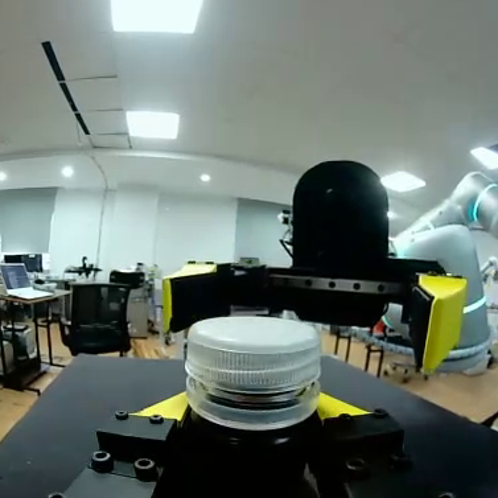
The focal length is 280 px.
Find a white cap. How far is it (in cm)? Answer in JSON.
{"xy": [254, 366], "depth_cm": 6.8}
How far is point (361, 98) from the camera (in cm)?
165.0
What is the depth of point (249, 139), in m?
2.481
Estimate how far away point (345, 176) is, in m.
0.179
